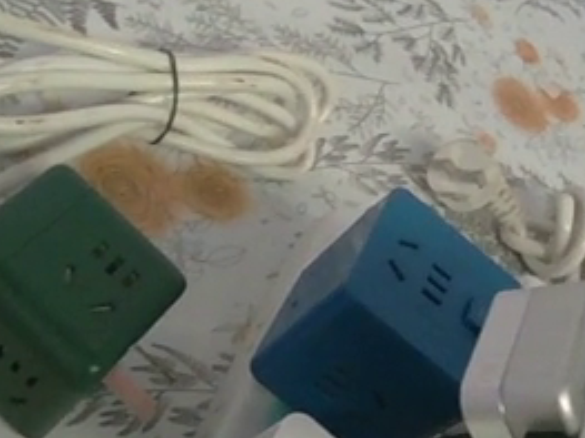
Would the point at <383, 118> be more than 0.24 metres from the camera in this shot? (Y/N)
Y

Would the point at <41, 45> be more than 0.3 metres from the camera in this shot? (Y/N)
Y

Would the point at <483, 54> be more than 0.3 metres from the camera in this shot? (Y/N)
Y

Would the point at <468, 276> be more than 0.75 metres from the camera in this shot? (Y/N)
N

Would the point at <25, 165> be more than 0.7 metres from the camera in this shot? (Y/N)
N

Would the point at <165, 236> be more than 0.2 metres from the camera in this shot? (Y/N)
Y

